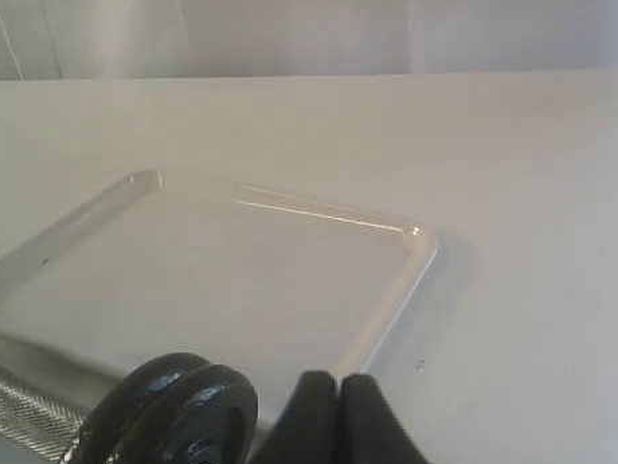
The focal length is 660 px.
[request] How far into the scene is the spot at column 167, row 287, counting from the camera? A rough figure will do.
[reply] 40 centimetres
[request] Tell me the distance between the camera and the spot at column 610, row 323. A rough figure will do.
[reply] 34 centimetres
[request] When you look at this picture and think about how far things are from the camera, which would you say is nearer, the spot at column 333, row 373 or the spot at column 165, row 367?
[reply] The spot at column 165, row 367
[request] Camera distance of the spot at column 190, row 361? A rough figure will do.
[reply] 24 centimetres
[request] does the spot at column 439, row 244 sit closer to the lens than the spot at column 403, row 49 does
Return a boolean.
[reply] True
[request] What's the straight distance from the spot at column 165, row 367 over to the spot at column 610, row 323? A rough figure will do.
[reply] 24 centimetres
